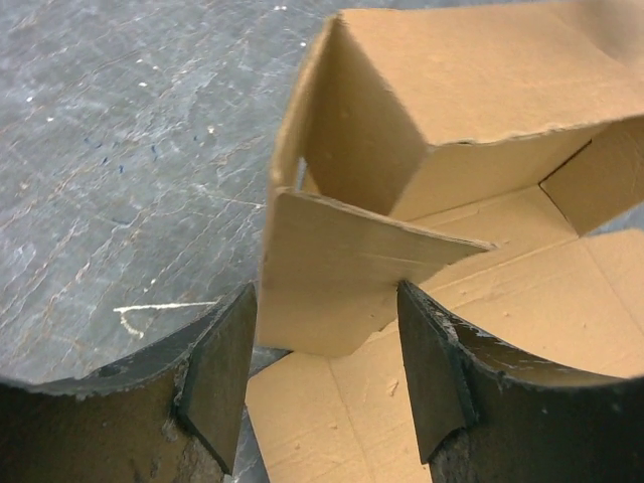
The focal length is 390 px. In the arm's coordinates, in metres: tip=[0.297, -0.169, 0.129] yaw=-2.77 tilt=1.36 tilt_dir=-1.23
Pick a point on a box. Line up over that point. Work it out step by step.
Box: at (446, 130)
Where the gripper would land: (311, 315)
Error right in the picture ≈ 0.022 m
Error up in the picture ≈ 0.021 m
Picture right, in the arm's axes = (cos(yaw), sin(yaw)) = (cos(-2.77), sin(-2.77)) = (-0.932, -0.363)
Picture up, in the arm's axes = (-sin(yaw), cos(yaw)) = (0.363, -0.932)
Move = error right × picture right + error up × picture up = 0.022 × (-0.932, -0.363) + 0.021 × (0.363, -0.932) = (-0.013, -0.028) m
Goal = tip + move = (0.297, -0.169) + (-0.013, -0.028) = (0.284, -0.197) m
Distance to move = √((-0.013)² + (-0.028)²) = 0.031 m
Lined up before the move (within 0.02 m)? 0.031 ≥ 0.02, so no
